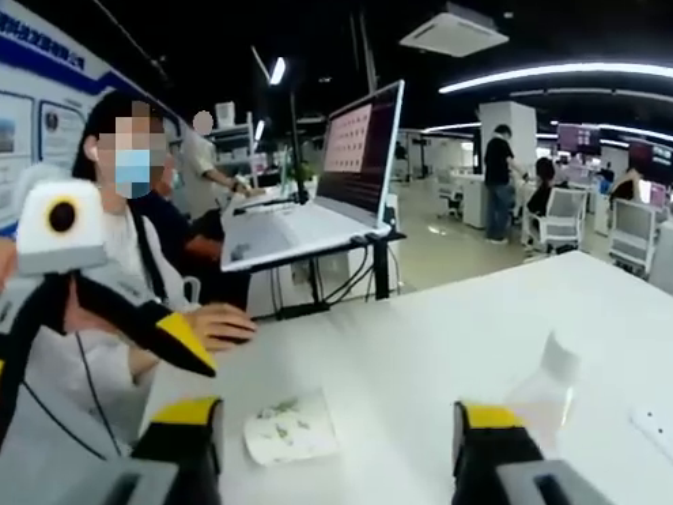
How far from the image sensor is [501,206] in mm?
3069

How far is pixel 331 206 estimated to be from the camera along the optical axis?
632mm

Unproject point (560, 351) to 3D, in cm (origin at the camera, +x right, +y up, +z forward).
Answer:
(34.4, -14.1, 31.4)

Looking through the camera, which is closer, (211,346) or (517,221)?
(211,346)

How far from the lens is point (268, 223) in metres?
0.59

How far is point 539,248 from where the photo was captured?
2.54m

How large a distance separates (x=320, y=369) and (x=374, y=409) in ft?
0.33

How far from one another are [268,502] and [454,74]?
5476 millimetres

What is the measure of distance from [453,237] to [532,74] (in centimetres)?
296.3

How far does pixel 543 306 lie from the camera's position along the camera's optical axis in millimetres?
439

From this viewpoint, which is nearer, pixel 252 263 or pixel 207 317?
pixel 252 263

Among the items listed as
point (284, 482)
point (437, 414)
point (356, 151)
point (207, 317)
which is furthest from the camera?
point (356, 151)

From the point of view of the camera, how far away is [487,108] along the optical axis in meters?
4.54

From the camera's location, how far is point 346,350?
0.40 metres

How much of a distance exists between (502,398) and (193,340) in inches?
13.02

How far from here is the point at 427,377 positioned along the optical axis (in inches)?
12.73

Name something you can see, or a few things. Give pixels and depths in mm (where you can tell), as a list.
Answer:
- stand [382, 264]: 643 mm
- flat white strip [672, 455]
- small white packet [290, 428]: 218 mm
- seated person [137, 241]
- bottle [547, 387]: 260 mm

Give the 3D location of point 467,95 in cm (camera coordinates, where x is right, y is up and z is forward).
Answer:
(257.1, 317.5, 463.3)
